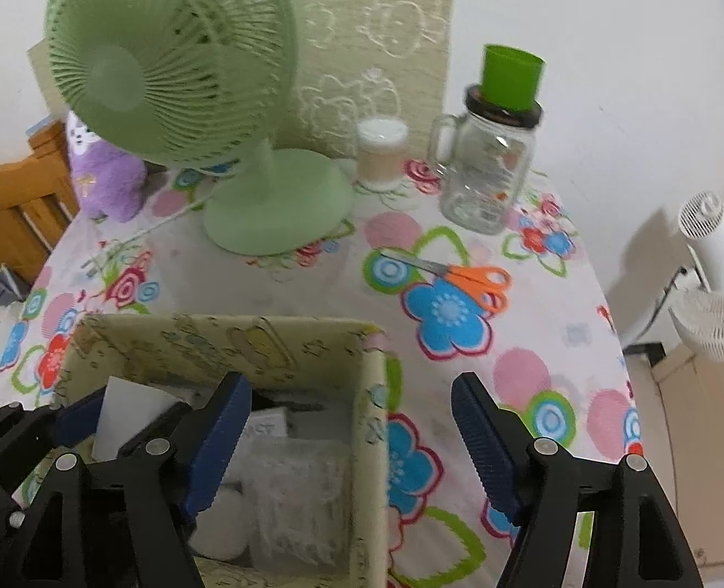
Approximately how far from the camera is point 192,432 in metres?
0.08

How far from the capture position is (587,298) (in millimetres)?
293

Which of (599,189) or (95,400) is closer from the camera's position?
(95,400)

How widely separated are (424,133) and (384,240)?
0.17m

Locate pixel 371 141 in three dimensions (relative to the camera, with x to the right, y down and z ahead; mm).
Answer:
(10, -160, 333)

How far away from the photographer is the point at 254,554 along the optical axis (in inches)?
6.16

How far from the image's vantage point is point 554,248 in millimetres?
331

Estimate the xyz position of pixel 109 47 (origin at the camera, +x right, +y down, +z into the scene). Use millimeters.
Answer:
(-144, -142, 114)

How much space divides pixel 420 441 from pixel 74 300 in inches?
15.71

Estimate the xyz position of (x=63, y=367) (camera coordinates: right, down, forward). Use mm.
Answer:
(-186, 47, 148)

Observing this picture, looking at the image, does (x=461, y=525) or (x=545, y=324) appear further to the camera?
(x=545, y=324)

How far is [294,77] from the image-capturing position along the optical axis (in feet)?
0.55

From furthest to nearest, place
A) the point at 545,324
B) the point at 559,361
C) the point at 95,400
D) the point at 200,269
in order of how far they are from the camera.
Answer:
the point at 200,269 → the point at 545,324 → the point at 559,361 → the point at 95,400

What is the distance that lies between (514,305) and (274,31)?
0.927 ft

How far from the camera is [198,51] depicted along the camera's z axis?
0.13 metres

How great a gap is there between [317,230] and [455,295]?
15.0 centimetres

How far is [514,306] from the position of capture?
288 millimetres

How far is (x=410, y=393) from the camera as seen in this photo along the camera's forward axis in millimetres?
246

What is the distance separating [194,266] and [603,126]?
56.1cm

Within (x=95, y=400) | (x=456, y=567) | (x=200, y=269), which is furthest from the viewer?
(x=200, y=269)

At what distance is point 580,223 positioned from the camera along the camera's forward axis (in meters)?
0.51

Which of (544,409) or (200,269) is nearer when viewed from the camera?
(544,409)

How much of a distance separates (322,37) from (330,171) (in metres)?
0.16
